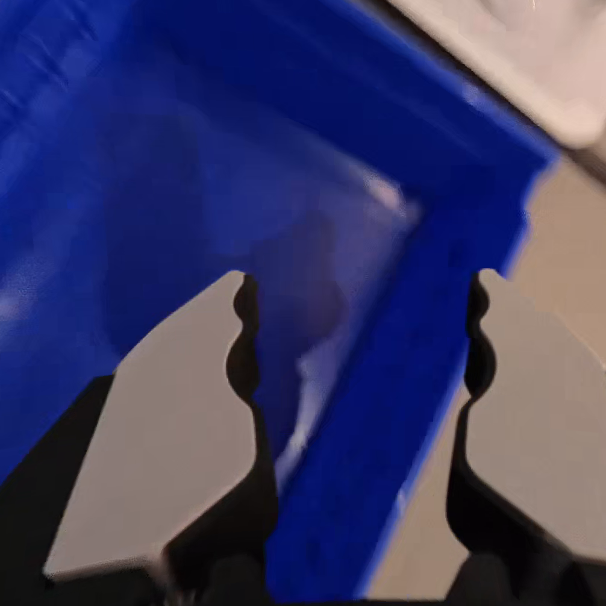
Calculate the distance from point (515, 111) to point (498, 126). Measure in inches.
Roughly 5.5 inches.
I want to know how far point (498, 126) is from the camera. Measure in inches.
Approximately 8.0 inches.
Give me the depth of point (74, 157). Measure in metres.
That's 0.270 metres.
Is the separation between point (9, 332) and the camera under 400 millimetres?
yep
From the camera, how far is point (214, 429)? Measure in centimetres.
8.3 centimetres or so.
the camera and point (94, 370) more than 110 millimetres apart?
yep
